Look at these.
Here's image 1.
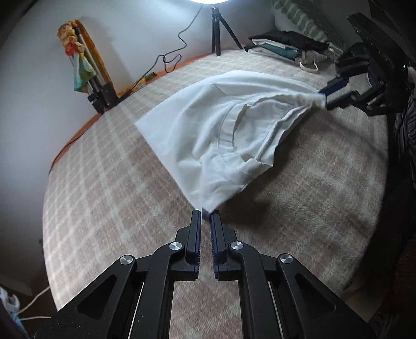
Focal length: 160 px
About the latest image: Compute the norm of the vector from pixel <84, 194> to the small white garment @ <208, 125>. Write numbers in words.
twenty centimetres
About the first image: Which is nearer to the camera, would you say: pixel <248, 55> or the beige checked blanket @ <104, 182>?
the beige checked blanket @ <104, 182>
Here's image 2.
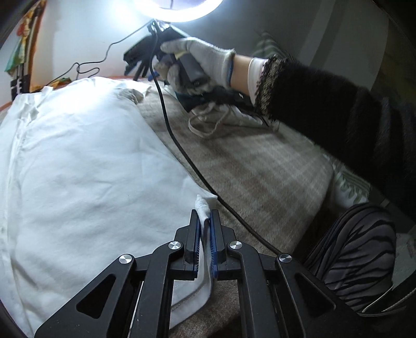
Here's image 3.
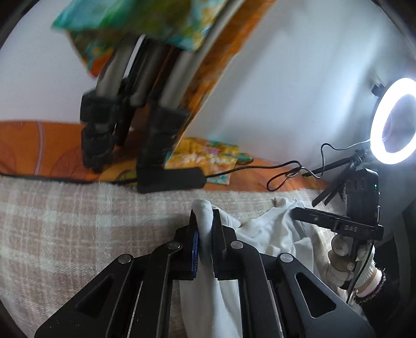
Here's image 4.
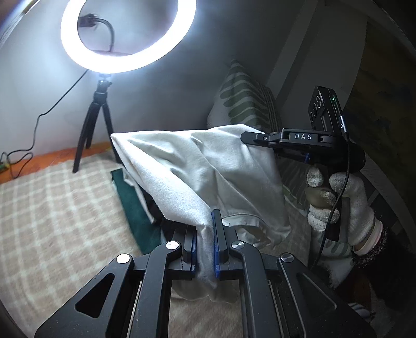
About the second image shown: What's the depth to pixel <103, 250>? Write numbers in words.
nine centimetres
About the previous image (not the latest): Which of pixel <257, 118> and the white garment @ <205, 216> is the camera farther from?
pixel <257, 118>
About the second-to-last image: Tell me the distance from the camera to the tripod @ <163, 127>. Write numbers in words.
twelve centimetres
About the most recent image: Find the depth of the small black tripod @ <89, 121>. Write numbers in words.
twenty-five centimetres
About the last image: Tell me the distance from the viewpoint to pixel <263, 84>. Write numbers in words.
eighty-three centimetres
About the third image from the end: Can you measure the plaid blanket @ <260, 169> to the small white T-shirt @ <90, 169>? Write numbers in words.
twenty-three centimetres
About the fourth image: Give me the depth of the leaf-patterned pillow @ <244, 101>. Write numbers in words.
fifty-nine centimetres
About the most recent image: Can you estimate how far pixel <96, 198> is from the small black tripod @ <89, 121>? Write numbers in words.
fifteen centimetres
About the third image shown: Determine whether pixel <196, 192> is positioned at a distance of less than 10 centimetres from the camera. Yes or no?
no
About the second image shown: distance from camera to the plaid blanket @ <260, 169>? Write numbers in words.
twenty-five centimetres
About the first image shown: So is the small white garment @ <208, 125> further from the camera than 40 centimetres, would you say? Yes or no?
no
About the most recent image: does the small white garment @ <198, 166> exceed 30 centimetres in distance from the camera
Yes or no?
no
